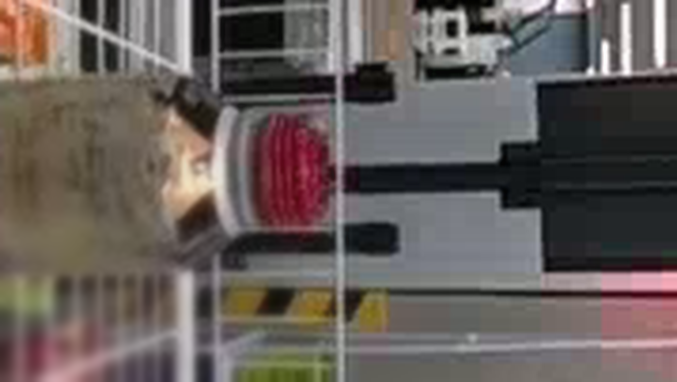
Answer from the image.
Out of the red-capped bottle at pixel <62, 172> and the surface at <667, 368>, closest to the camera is the red-capped bottle at pixel <62, 172>.
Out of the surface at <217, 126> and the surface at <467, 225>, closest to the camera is the surface at <217, 126>.
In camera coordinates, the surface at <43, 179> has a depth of 0.8 feet.
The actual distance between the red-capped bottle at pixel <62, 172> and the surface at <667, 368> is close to 6.4 feet.
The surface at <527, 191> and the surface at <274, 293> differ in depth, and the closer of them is the surface at <527, 191>.
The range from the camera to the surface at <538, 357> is 6.6 feet.
